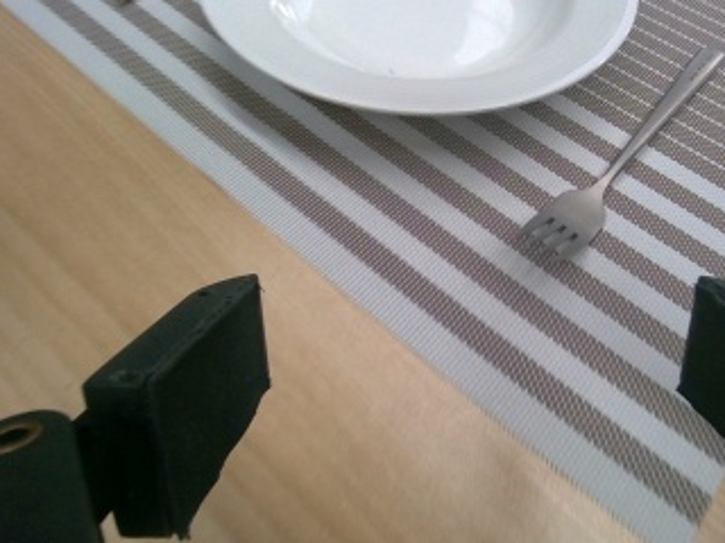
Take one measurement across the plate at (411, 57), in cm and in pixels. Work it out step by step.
True size: about 15.1 cm
Edge pixels: (243, 57), (608, 57)
Size in the image = 608 - 243 = 365 px
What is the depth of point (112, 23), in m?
0.257
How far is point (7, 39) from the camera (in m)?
0.249
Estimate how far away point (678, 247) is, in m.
0.208
